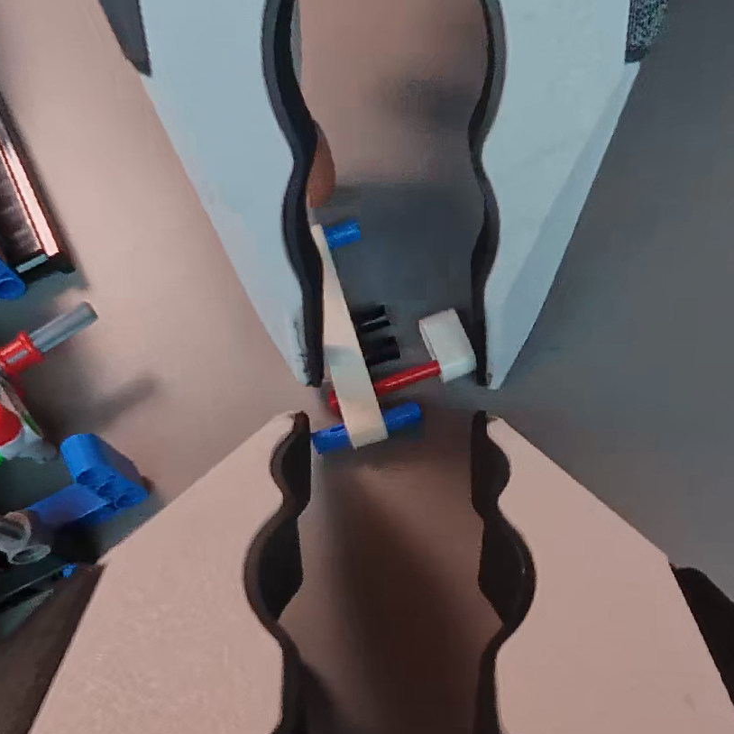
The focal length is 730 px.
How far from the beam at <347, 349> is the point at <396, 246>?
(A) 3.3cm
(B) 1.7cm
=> (A) 3.3cm
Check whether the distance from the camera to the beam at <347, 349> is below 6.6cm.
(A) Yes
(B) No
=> (B) No
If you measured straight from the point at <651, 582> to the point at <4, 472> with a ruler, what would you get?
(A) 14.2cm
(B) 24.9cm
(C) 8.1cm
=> (A) 14.2cm
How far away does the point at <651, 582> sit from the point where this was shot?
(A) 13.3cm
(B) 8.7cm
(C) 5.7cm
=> (B) 8.7cm
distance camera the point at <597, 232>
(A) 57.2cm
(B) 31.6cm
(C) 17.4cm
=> (C) 17.4cm
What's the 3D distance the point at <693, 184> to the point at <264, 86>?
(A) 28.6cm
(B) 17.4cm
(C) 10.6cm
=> (C) 10.6cm
